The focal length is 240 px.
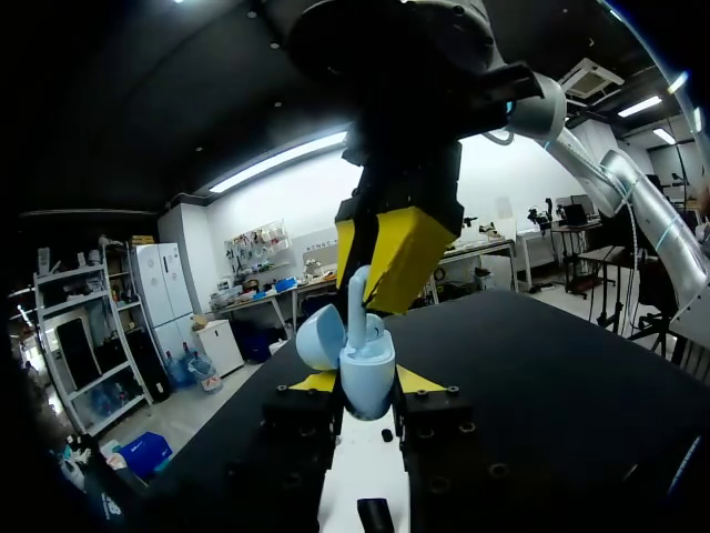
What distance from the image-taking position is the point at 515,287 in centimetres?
221.2

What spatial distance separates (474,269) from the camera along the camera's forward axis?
290.8 centimetres

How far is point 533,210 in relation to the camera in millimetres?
2351

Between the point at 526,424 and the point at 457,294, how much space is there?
2.597 meters

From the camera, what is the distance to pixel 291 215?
3132 millimetres

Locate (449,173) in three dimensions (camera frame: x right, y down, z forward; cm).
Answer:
(3.0, -4.1, 8.0)

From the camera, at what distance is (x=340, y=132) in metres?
2.413

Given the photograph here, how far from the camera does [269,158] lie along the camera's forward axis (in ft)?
8.286

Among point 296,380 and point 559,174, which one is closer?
point 296,380

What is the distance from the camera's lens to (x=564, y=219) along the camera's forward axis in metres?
2.191

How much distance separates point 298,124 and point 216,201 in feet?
6.477

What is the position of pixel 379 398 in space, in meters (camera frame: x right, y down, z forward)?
(0.004, 0.049, 0.088)

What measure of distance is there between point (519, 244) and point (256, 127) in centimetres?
404.3

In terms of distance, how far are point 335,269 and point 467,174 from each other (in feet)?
7.320

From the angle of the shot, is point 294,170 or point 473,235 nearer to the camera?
point 473,235

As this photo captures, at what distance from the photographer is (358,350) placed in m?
0.090

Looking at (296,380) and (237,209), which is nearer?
(296,380)

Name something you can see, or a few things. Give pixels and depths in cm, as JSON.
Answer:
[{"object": "light blue earbud case", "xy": [368, 362], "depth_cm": 8.5}]
